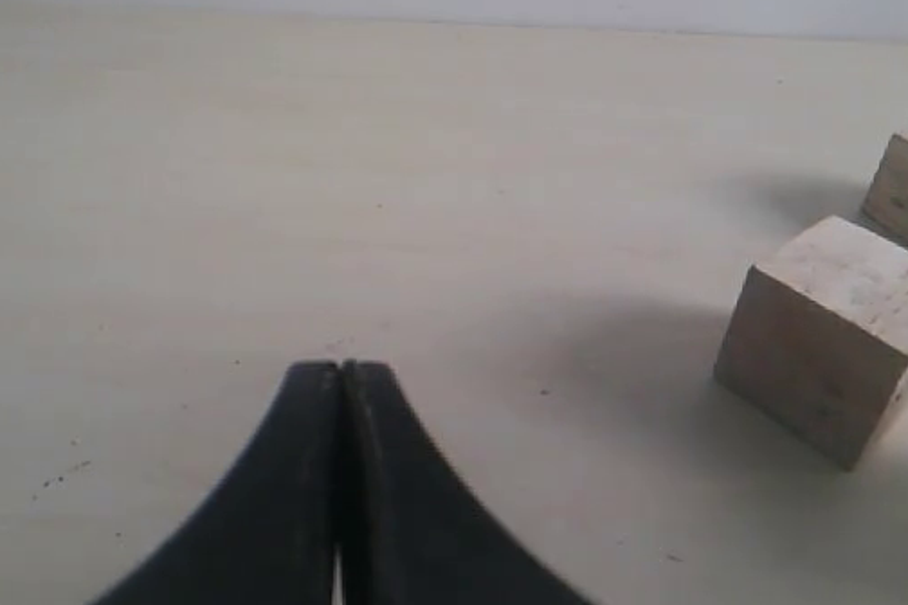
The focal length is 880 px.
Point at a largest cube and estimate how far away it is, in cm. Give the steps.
Pixel: (820, 343)
Edges: (777, 419), (877, 237)
Apparent size = √((877 - 777)² + (419 - 237)²) = 208 px
Physical size ≈ 7.8 cm
Depth = focal length · physical size / apparent size = 880 · 7.8 / 208 = 33.0 cm
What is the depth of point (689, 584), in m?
0.286
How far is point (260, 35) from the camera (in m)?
0.647
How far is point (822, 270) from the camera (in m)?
0.324
